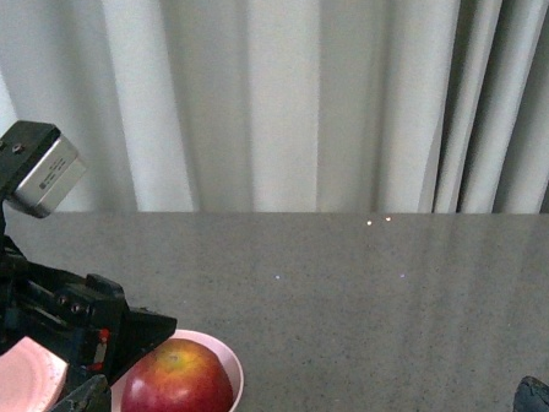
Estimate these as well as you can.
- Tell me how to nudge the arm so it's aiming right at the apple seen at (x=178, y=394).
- left by 7.3 centimetres and down by 16.4 centimetres
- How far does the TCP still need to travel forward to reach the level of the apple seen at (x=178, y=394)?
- 17.3 centimetres
